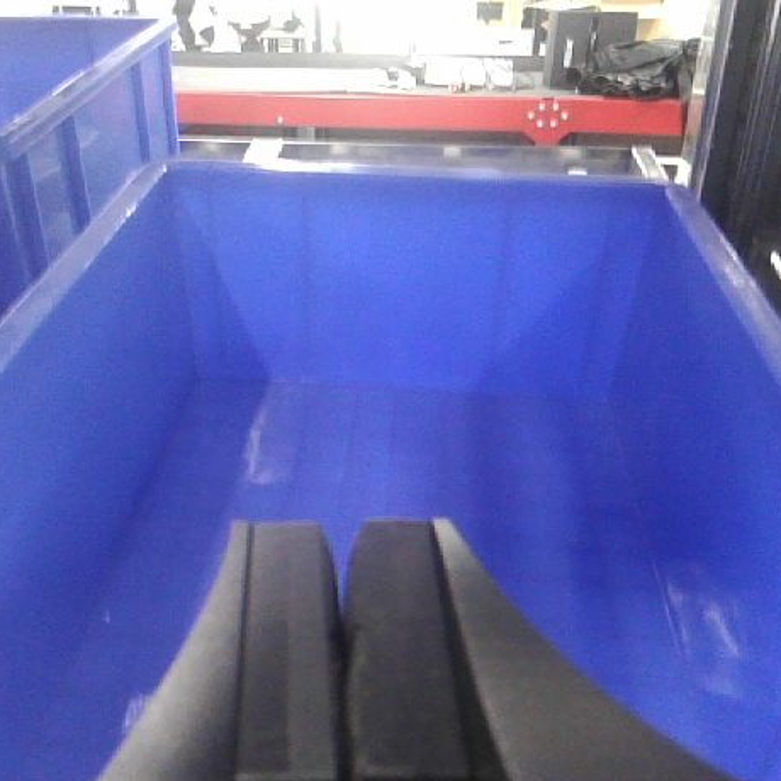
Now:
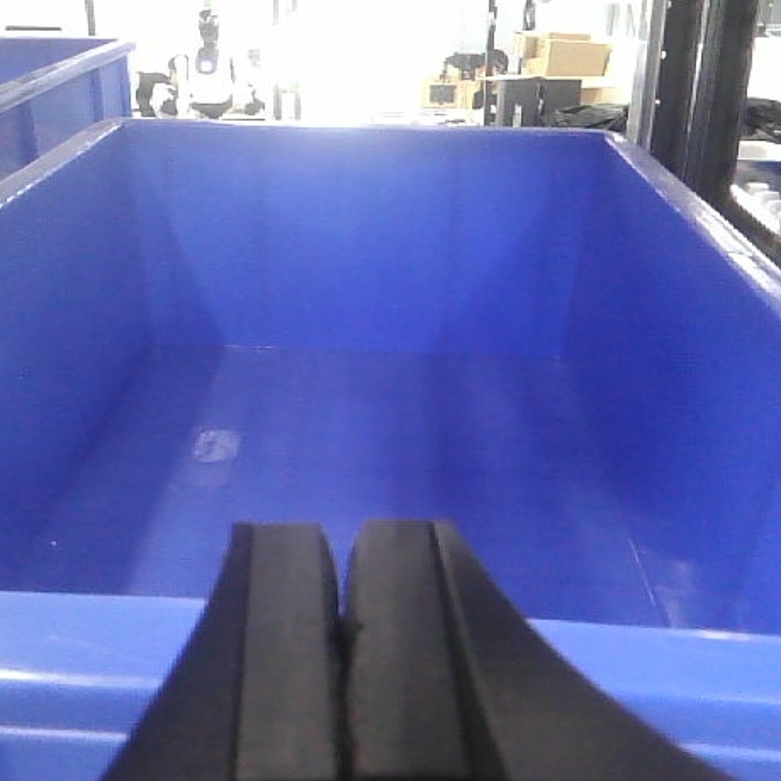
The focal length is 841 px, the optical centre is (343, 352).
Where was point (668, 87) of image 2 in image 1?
[733, 81]
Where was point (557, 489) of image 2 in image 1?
[599, 568]
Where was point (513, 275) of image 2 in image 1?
[562, 320]
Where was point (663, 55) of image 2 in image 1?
[730, 45]
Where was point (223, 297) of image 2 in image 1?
[267, 334]
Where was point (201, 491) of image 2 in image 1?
hidden
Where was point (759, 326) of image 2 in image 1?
out of view
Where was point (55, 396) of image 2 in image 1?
[106, 470]
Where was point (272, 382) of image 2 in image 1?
[316, 426]
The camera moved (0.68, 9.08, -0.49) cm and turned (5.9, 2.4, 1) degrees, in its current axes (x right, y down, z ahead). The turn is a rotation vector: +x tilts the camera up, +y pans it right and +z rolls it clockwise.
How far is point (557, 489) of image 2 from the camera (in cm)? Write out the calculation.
Same point in image 1: (599, 568)
Lens distortion: small
With the camera's turn undone = (599, 568) rotated by (-5.9, -2.4, -1) degrees = (573, 656)
Parallax in y = 656 - 489 = 167 px
Pixels from centre = 656 - 352 = 304 px
Depth = (focal length × move down - pixels from centre × move ahead) / parallax = (841 × 9.08 - 304 × (-0.49)) / 167 = (7636.28 - (-148.96)) / 167 = 7785.24 / 167 = 46.6 cm
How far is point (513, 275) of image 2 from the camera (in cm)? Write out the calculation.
Same point in image 1: (562, 320)
Lens distortion: small
With the camera's turn undone = (562, 320) rotated by (-5.9, -2.4, -1) degrees = (525, 403)
Parallax in y = 403 - 275 = 128 px
Pixels from centre = 403 - 352 = 51 px
Depth = (focal length × move down - pixels from centre × move ahead) / parallax = (841 × 9.08 - 51 × (-0.49)) / 128 = (7636.28 - (-24.99)) / 128 = 7661.27 / 128 = 59.9 cm
